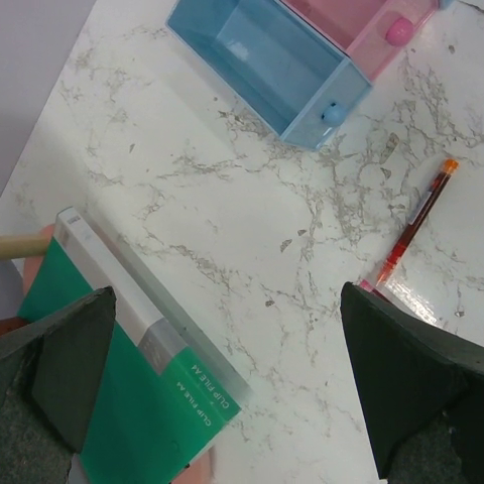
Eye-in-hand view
[INFO] the pink bin @ column 369, row 29 left-right relation to gripper: right
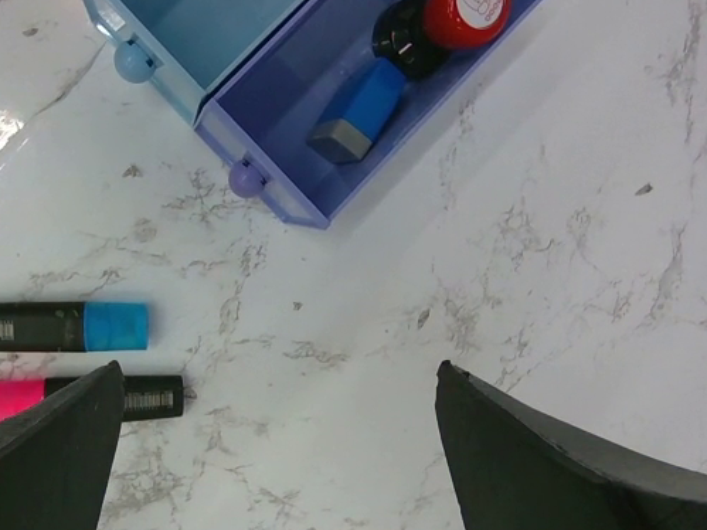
[INFO] the pink highlighter @ column 153, row 397 left-right relation to gripper: left
